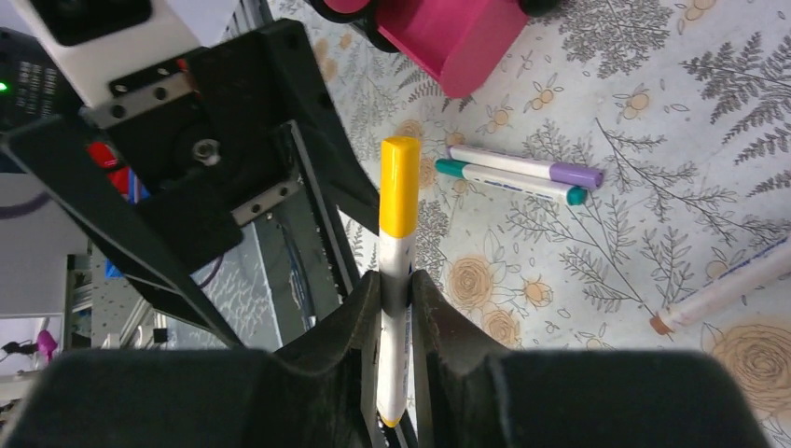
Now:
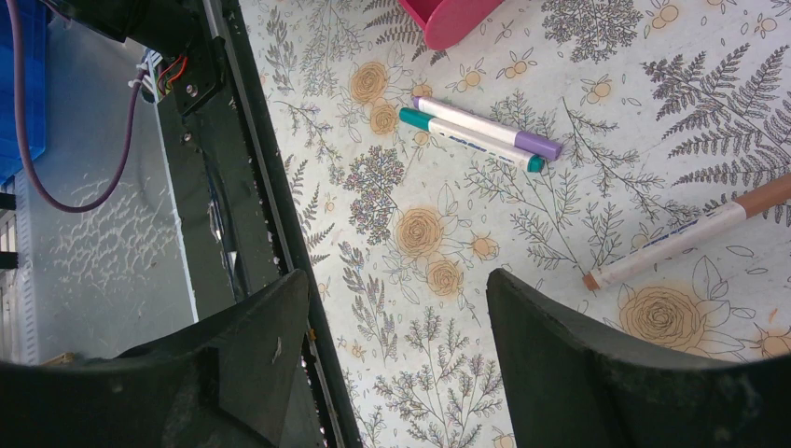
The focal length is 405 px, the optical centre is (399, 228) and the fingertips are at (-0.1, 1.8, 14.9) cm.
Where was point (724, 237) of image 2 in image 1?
out of view
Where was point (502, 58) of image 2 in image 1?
[526, 90]
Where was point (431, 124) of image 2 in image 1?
[465, 172]
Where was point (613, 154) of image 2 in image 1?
[664, 171]
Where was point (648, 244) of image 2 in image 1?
[726, 272]
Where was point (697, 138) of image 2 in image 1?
[769, 135]
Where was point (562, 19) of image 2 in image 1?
[582, 36]
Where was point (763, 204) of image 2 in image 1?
out of view
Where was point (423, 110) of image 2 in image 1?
[456, 158]
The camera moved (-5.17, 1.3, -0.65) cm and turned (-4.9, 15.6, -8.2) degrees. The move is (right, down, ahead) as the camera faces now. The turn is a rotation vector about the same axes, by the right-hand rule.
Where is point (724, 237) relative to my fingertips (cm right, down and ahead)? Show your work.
In image 1: out of view, so can't triangulate
Depth ≈ 23.2 cm
Right of the camera ≈ 18.9 cm
Down from the camera ≈ 0.5 cm
From the fingertips = (right, down, depth) - fingertips = (18.9, 0.5, 23.2) - (-0.1, 1.8, 14.9) = (19.0, -1.3, 8.3) cm
Would the fingertips close on that exact spot? no
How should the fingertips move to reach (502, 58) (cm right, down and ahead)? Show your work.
In image 1: (526, 90)
Lens distortion: small
With the camera's turn undone = (526, 90) rotated by (4.9, -15.6, 8.2) degrees = (434, 70)
Parallax in x = 434 - 502 = -68 px
Pixels from centre = 434 - 399 = 35 px
Depth = (focal length · move right - pixels from centre · move ahead) / parallax = (405 · (-5.17) - 35 · (-0.65)) / (-68) = (-2093.85 - (-22.75)) / (-68) = -2071.1 / (-68) = 30.5 cm
Right of the camera ≈ 7.8 cm
Down from the camera ≈ -12.9 cm
From the fingertips = (right, down, depth) - fingertips = (7.8, -12.9, 30.5) - (-0.1, 1.8, 14.9) = (7.9, -14.7, 15.6) cm
Would the fingertips close on that exact spot? no
